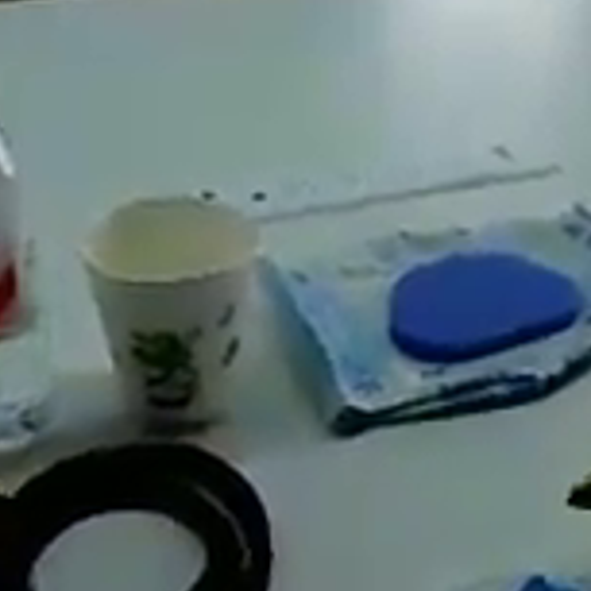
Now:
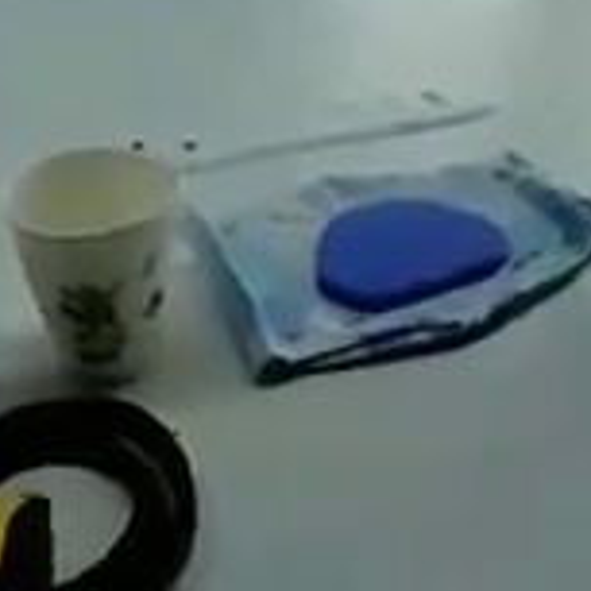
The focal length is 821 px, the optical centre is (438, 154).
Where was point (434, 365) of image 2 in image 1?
[509, 417]
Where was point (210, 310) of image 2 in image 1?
[284, 360]
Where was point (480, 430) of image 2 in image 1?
[555, 482]
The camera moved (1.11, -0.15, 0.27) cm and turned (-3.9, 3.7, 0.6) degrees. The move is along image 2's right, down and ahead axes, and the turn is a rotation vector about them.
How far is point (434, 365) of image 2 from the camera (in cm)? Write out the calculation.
Match in image 1: (509, 417)
Lens distortion: too large to triangulate
Depth ≈ 36.0 cm
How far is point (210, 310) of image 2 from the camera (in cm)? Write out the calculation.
Match in image 1: (284, 360)
Lens distortion: too large to triangulate
Depth ≈ 37.0 cm
